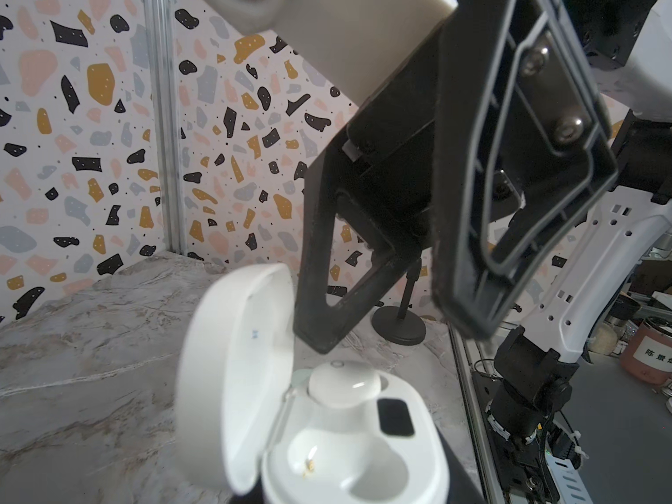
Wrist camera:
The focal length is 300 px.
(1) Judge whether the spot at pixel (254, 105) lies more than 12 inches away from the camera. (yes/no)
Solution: Yes.
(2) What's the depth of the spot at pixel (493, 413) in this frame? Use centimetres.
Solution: ~41 centimetres.
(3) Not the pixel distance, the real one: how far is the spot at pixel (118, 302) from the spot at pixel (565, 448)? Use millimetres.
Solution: ~770 millimetres.
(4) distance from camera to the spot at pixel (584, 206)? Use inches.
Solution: ~3 inches.
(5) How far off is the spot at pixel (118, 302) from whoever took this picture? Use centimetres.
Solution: ~56 centimetres.
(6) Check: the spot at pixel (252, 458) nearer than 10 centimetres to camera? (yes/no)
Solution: Yes.
